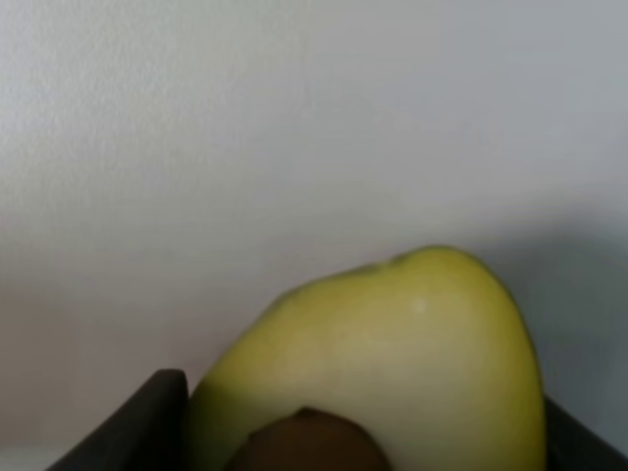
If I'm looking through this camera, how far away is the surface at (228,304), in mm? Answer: 119 mm
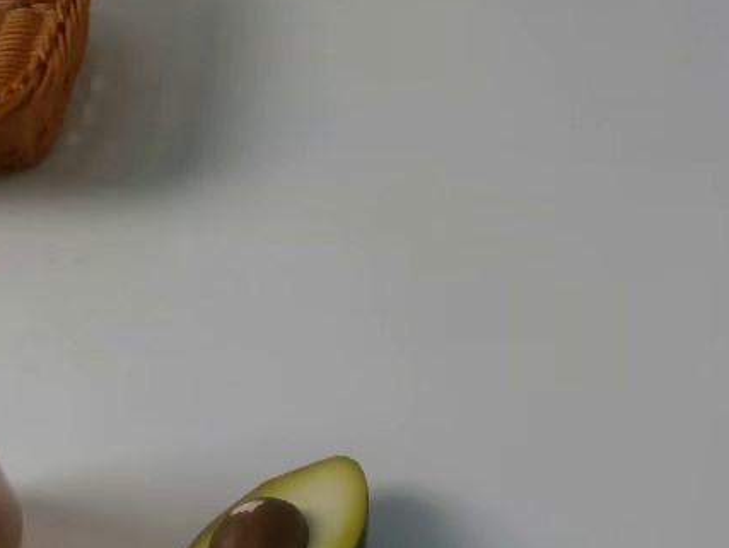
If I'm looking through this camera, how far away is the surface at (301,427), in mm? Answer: 434 mm
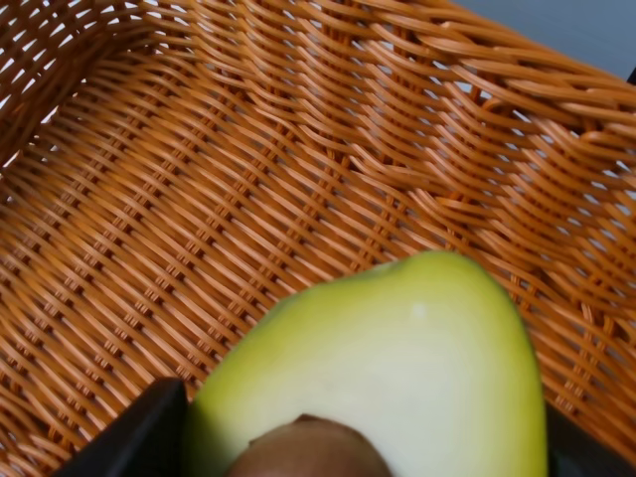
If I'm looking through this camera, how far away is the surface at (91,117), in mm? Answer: 244 mm
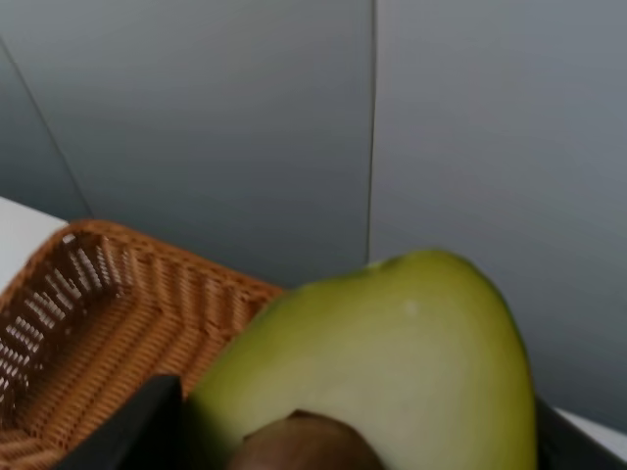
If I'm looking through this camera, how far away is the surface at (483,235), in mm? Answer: 533 mm
